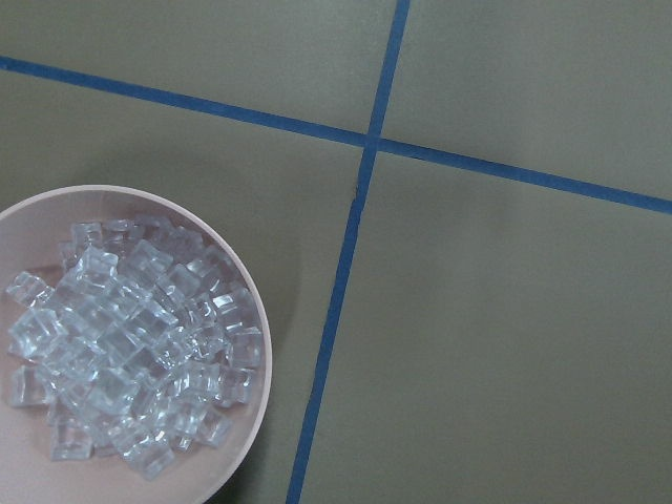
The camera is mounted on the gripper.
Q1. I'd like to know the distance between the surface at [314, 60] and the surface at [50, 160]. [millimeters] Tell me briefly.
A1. The 3D distance between the surface at [314, 60] and the surface at [50, 160] comes to 217 mm.

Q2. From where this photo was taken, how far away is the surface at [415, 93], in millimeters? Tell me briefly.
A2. The surface at [415, 93] has a depth from the camera of 373 mm.

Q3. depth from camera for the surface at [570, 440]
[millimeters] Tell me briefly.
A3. From where the picture was taken, the surface at [570, 440] is about 371 mm away.

